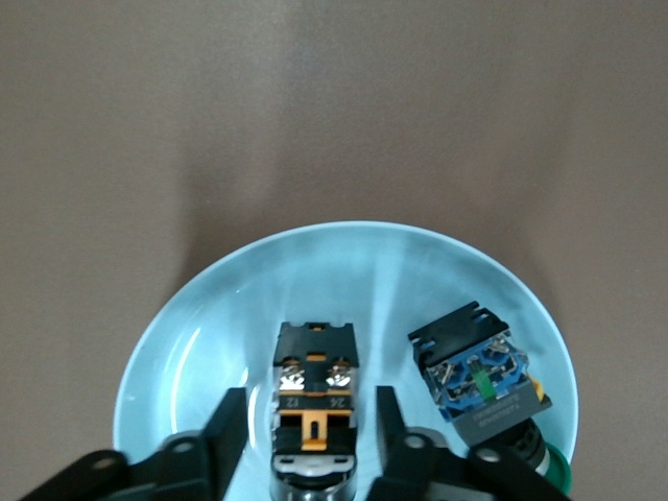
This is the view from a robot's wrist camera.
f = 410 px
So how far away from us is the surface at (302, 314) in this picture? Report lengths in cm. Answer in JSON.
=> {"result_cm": 16.5}
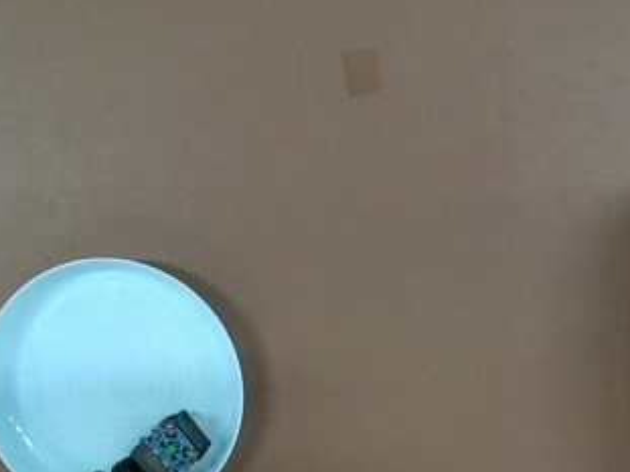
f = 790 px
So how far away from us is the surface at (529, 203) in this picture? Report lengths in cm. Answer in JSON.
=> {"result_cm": 52.6}
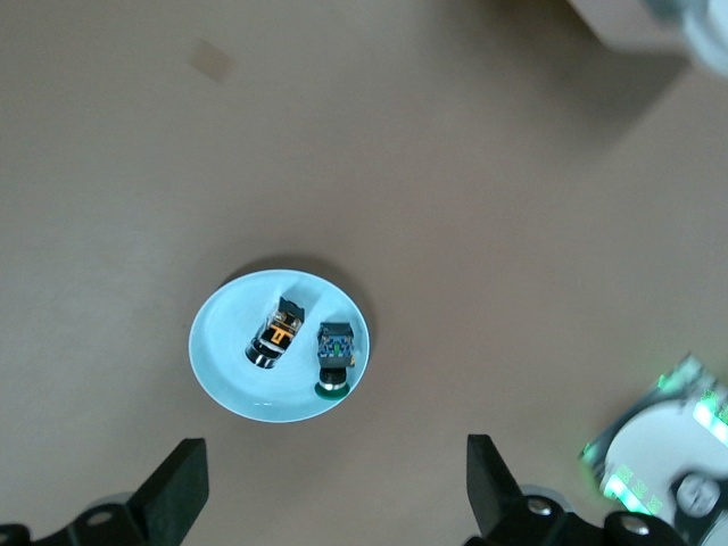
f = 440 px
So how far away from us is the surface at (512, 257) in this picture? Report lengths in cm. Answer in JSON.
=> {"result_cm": 47.5}
